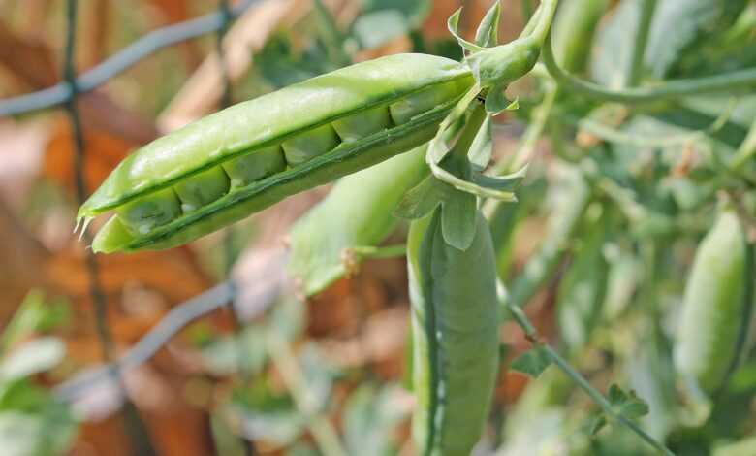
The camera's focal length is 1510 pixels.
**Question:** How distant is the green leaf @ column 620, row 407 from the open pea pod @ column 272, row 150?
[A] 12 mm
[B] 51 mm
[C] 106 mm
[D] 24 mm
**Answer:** C

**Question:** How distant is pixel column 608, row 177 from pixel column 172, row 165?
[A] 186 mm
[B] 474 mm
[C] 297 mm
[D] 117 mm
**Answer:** A

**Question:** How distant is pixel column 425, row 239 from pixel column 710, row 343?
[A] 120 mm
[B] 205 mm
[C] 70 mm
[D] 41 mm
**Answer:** A

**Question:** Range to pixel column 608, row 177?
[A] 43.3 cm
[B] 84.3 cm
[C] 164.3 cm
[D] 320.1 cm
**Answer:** A

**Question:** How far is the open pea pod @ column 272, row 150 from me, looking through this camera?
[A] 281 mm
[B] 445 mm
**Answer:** A

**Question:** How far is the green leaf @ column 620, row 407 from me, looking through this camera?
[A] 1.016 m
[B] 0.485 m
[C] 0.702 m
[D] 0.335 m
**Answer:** D

